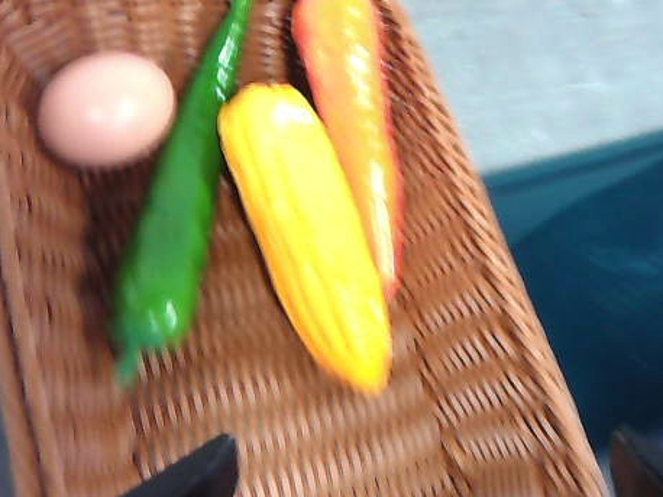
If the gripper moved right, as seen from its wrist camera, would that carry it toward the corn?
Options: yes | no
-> no
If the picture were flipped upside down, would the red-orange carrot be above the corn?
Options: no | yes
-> no
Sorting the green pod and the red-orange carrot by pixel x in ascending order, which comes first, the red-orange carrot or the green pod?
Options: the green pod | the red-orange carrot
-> the green pod
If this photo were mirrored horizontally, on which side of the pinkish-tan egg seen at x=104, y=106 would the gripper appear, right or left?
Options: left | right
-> left
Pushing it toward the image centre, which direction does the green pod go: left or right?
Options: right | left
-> right
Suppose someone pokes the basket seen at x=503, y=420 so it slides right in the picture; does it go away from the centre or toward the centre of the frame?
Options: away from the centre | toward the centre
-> away from the centre
